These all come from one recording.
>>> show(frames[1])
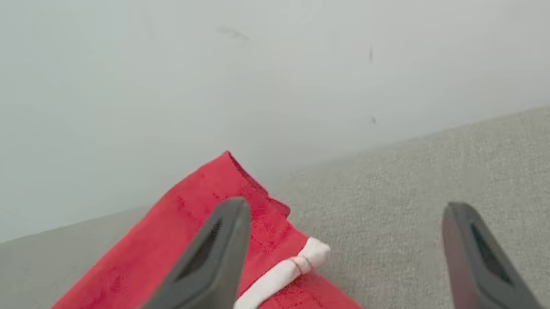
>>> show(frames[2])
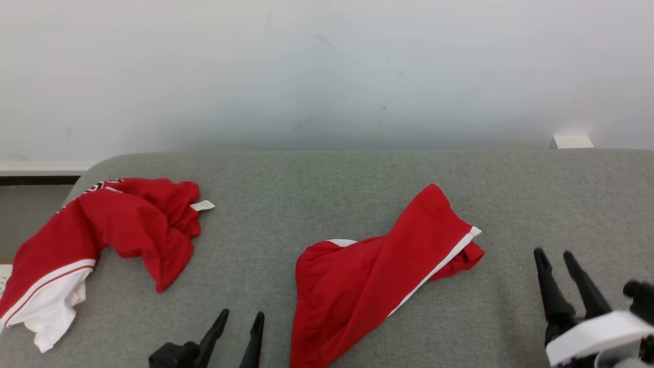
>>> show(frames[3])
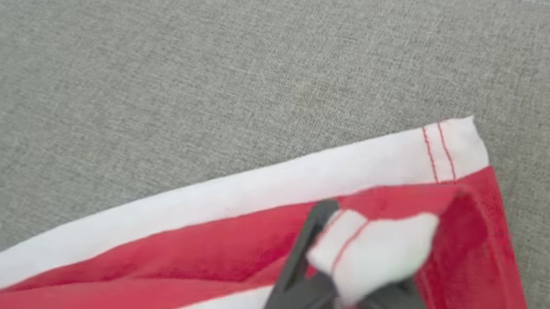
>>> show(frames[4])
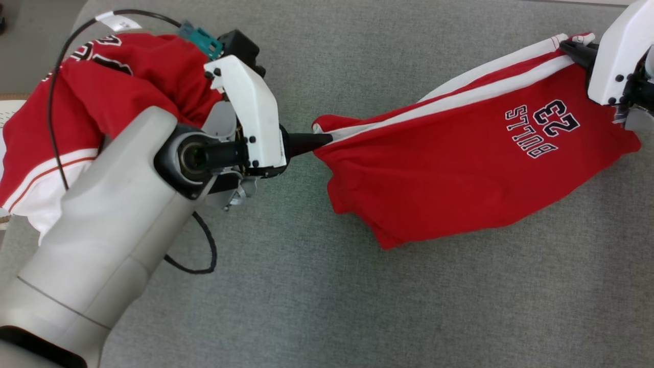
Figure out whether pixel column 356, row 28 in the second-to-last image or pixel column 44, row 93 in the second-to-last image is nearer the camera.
Pixel column 356, row 28 in the second-to-last image.
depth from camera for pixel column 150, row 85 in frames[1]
It's about 72.0 cm away.
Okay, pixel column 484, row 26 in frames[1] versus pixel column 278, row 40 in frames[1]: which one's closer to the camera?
Going with pixel column 484, row 26 in frames[1].
